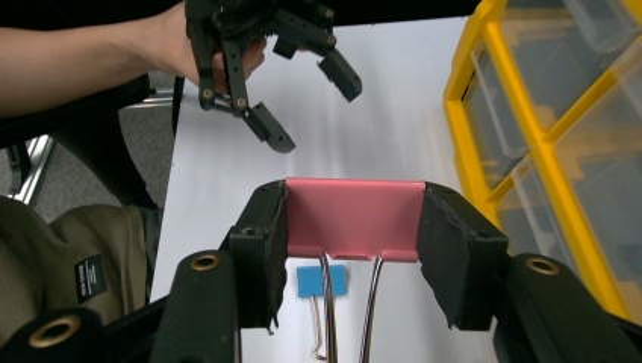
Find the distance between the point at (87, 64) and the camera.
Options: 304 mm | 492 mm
304 mm
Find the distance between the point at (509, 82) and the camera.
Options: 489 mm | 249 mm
249 mm
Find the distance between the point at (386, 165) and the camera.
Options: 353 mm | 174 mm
353 mm
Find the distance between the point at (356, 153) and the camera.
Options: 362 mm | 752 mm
362 mm
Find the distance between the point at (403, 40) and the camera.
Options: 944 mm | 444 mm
444 mm
